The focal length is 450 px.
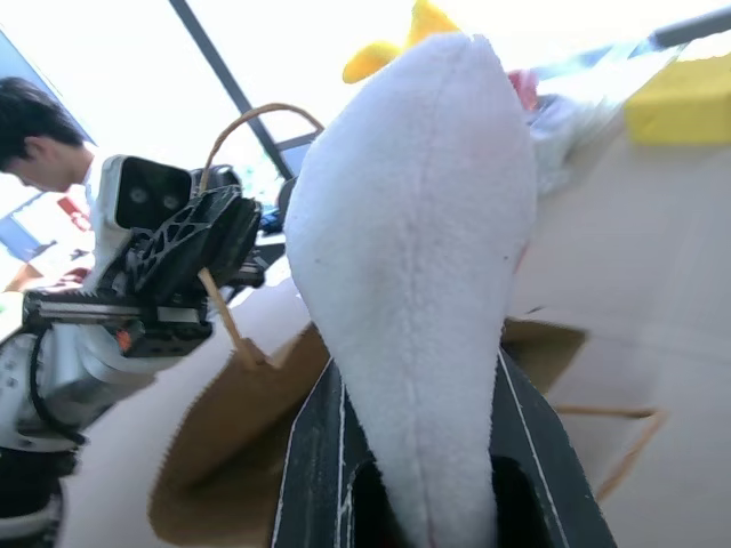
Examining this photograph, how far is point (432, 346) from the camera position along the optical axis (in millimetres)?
57

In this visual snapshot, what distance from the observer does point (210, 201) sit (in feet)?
0.62

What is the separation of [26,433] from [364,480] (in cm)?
29.1

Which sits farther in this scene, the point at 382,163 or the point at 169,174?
the point at 169,174

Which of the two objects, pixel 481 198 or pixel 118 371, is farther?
pixel 118 371

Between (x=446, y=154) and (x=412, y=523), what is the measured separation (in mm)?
47

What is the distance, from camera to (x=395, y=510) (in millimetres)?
57

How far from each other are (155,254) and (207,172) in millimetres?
55

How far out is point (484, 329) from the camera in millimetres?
61

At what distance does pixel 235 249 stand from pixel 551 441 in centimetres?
15.7

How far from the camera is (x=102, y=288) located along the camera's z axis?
0.22 meters

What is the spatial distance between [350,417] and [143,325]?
7.20 inches

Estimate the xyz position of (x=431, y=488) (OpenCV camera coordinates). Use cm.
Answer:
(0.9, 2.7, 5.5)

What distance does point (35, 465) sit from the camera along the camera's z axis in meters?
0.27

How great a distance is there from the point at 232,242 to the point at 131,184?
7.4 cm

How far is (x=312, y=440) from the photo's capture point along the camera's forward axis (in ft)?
0.20

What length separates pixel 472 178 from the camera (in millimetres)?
60

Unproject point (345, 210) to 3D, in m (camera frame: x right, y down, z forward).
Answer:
(-0.002, -0.008, 0.060)

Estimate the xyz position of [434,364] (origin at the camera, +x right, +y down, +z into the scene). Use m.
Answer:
(0.009, 0.012, 0.057)

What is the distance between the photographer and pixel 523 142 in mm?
67

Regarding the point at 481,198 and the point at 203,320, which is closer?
the point at 481,198
